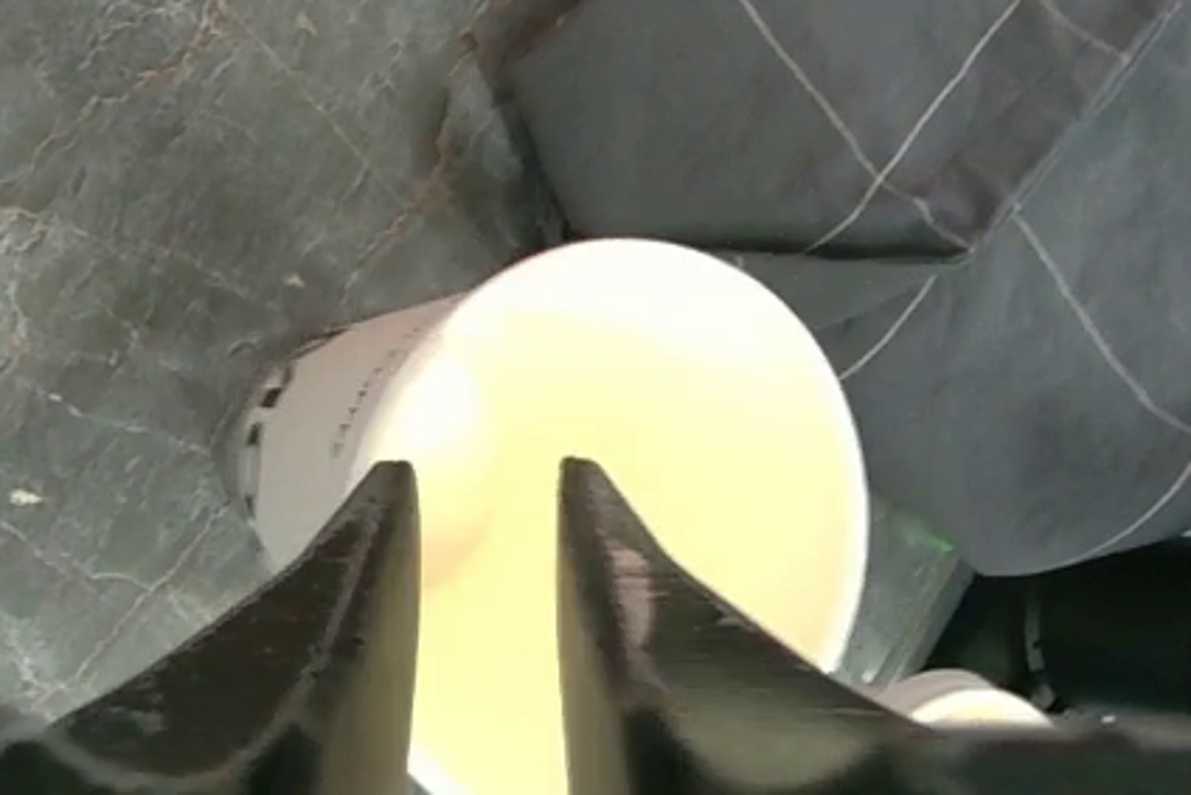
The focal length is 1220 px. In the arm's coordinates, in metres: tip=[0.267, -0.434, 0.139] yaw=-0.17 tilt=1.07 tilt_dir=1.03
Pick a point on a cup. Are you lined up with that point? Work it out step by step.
Cup: pixel (624, 360)
Going straight down, the gripper lands at: (164, 468)
Offset right in the image ≈ 0.050 m
Offset up in the image ≈ 0.019 m
Image right, in the arm's axes = (cos(yaw), sin(yaw)) = (cos(-0.17), sin(-0.17)) = (0.986, -0.169)
Image up, in the arm's axes = (-sin(yaw), cos(yaw)) = (0.169, 0.986)
Move = offset right * image right + offset up * image up = 0.050 * (0.986, -0.169) + 0.019 * (0.169, 0.986) = (0.053, 0.010) m
Target = tip + move = (0.267, -0.434) + (0.053, 0.010) = (0.320, -0.424) m
Length of the move = sqrt(0.053^2 + 0.010^2) = 0.054 m
Lined up (within 0.02 m)? 0.054 >= 0.02, so no
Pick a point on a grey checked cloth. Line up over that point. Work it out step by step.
Grey checked cloth: pixel (872, 88)
Going straight down, the gripper lands at: (164, 468)
Offset right in the image ≈ 0.162 m
Offset up in the image ≈ 0.092 m
Image right, in the arm's axes = (cos(yaw), sin(yaw)) = (cos(-0.17), sin(-0.17)) = (0.986, -0.169)
Image up, in the arm's axes = (-sin(yaw), cos(yaw)) = (0.169, 0.986)
Move = offset right * image right + offset up * image up = 0.162 * (0.986, -0.169) + 0.092 * (0.169, 0.986) = (0.175, 0.063) m
Target = tip + move = (0.267, -0.434) + (0.175, 0.063) = (0.442, -0.371) m
Length of the move = sqrt(0.175^2 + 0.063^2) = 0.186 m
Lined up to begin with (within 0.02 m)? 0.186 >= 0.02, so no
